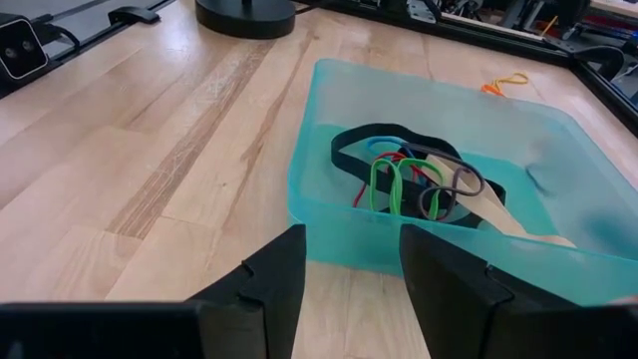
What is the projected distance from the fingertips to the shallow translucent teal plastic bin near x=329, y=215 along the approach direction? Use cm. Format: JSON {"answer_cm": 7.3}
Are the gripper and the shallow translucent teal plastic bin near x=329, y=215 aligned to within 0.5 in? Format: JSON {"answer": false}
